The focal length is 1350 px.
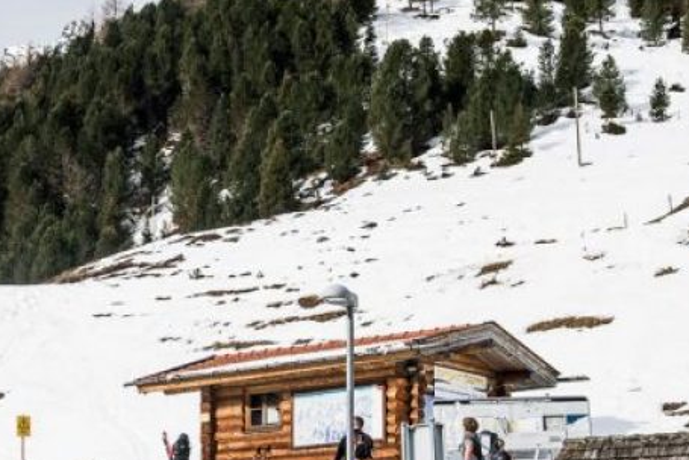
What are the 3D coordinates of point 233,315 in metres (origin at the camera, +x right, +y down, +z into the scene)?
(-5.50, 4.27, 66.93)

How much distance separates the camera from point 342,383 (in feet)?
114

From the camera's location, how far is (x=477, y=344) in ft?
118

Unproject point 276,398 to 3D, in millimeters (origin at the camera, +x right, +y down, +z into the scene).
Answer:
(-1866, 4630, 36882)

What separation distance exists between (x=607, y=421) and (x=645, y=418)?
1197mm

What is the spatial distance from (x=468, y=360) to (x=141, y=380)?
940cm

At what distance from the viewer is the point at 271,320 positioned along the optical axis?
6356 cm

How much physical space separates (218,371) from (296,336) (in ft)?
69.3

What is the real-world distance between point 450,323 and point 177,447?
67.9 feet

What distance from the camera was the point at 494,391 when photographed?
40.6 m

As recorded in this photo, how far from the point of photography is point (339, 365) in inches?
1325

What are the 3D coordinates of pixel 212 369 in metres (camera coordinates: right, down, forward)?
(-3.66, 3.90, 37.31)

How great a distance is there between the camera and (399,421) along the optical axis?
3408 centimetres

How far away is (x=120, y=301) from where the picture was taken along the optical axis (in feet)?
251

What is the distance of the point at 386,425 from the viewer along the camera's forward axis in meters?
34.4

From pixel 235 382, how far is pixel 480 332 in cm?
680

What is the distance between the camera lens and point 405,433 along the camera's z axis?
66.4 feet
